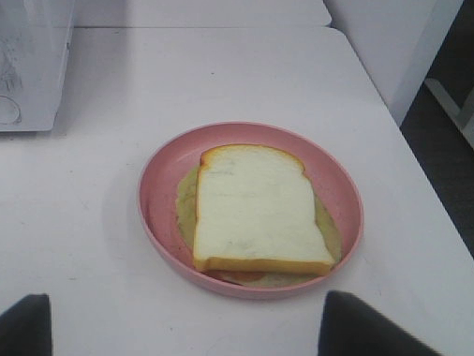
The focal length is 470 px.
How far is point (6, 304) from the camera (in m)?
0.390
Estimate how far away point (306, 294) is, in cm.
40.6
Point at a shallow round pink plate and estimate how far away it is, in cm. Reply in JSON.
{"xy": [169, 166], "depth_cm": 48.1}
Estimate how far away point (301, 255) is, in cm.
37.1
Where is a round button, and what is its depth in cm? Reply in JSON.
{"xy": [0, 108], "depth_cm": 47.7}
